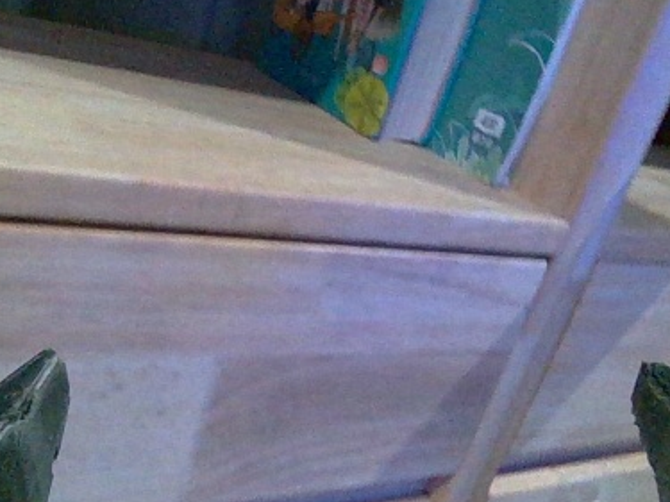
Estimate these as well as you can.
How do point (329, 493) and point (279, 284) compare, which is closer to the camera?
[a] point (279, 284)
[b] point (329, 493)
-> a
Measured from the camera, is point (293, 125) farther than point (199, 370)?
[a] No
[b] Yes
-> b
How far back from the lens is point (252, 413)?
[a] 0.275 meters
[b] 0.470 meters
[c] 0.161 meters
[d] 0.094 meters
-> a
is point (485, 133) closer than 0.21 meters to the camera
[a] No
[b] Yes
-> a
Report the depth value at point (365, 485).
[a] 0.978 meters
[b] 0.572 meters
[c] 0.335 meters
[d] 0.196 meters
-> c
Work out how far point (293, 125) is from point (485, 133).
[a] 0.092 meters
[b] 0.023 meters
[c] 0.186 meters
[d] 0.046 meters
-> a
